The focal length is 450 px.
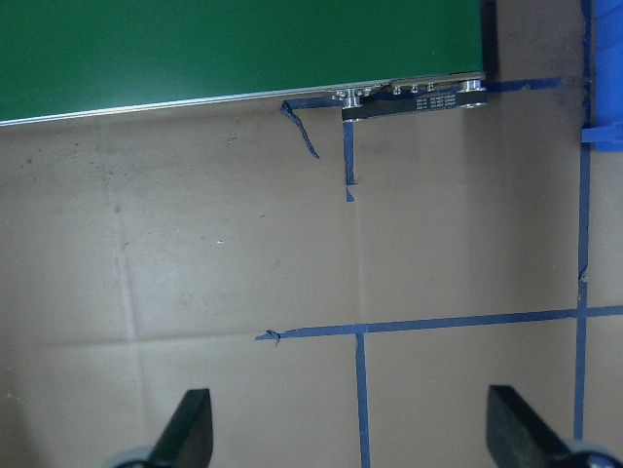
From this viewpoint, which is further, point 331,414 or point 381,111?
point 331,414

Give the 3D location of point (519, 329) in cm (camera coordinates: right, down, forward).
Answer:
(22.3, 10.3, 49.1)

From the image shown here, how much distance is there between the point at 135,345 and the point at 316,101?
1.072ft

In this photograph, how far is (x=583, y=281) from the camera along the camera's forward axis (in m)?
0.481

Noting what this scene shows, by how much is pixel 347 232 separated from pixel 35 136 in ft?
1.098

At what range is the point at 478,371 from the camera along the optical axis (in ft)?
1.638

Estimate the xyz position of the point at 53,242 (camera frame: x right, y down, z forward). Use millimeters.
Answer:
(-277, 9, 480)

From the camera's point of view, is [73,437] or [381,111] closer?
[381,111]

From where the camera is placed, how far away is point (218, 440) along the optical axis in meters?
0.517

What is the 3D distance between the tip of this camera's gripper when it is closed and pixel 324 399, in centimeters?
36.9

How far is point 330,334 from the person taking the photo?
0.494 metres

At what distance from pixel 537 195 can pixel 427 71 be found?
0.189 meters

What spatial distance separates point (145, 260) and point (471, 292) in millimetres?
350

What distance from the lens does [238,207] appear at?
1.550ft

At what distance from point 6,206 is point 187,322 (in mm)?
225

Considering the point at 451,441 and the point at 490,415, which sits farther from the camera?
the point at 451,441

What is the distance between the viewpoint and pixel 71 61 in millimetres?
383

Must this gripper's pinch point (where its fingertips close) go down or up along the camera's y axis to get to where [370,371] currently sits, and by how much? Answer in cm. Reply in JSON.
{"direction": "down", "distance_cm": 9.5}

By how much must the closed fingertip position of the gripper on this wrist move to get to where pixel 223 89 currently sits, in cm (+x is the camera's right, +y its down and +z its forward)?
(-8.8, -18.0, 22.4)

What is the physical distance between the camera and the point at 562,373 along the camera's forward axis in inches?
19.62

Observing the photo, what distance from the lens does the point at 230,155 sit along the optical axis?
464 mm

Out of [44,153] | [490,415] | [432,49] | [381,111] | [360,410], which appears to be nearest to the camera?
[490,415]

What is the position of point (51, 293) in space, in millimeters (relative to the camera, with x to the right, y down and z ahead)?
(-285, 65, 490)

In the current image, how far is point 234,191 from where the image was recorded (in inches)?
18.49

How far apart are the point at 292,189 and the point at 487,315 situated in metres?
0.249

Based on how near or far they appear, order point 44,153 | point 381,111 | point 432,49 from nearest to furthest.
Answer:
point 432,49
point 381,111
point 44,153

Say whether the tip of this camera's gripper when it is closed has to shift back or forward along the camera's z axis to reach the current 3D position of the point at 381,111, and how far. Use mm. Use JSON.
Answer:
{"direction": "forward", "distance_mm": 243}
